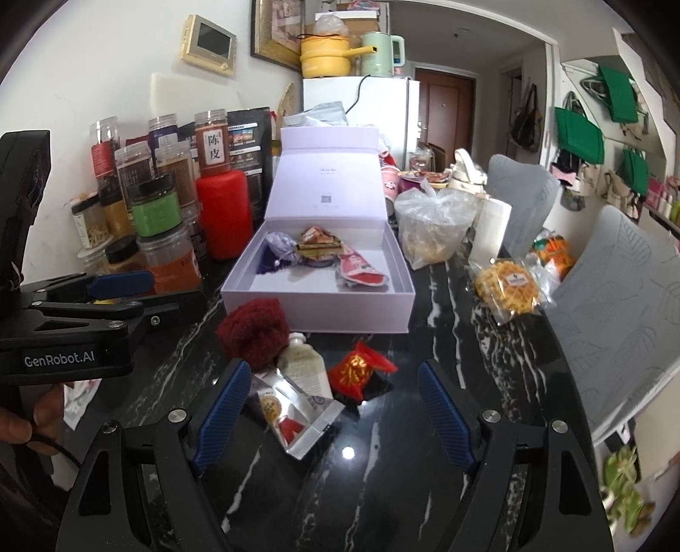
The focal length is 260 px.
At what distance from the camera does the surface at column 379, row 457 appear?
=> 18.8 cm or so.
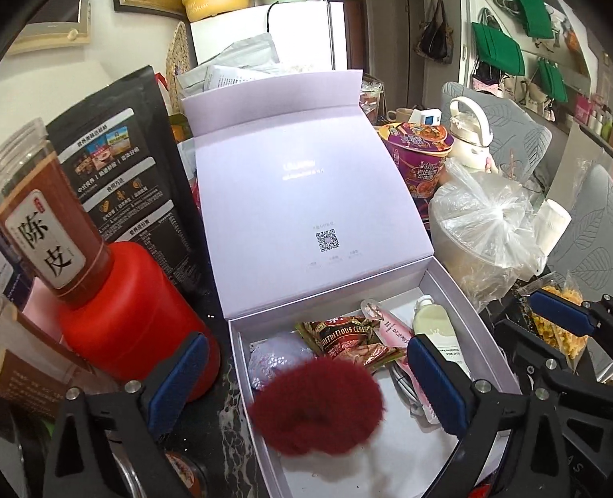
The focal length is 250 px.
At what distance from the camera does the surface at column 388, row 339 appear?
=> 21.5 cm or so.
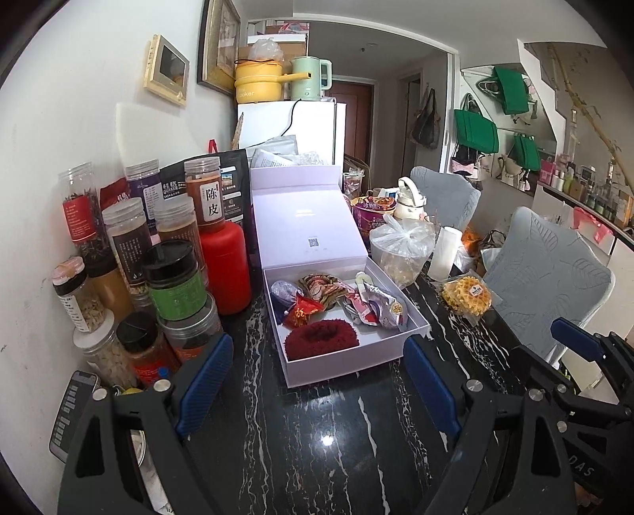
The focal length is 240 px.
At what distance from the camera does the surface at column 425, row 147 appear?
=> 198.5 cm or so.
